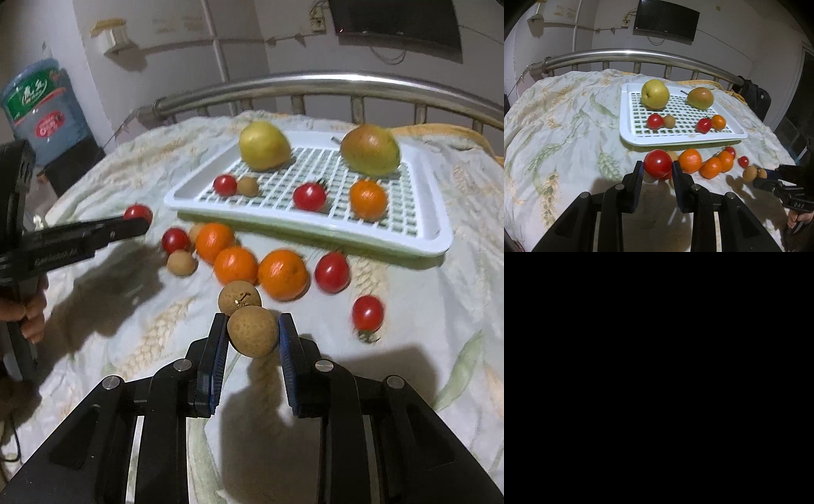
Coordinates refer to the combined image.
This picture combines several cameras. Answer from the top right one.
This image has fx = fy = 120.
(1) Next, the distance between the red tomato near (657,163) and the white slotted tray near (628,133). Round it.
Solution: ~0.09 meters.
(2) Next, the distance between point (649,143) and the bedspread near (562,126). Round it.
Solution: ~0.19 meters.
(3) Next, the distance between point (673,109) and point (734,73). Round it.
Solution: ~2.06 meters.
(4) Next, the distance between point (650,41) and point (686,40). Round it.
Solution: ~0.48 meters.
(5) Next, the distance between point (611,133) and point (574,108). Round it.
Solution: ~0.14 meters.
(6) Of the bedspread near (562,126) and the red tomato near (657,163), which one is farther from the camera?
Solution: The bedspread.
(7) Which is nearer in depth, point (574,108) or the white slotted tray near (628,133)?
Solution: The white slotted tray near (628,133).
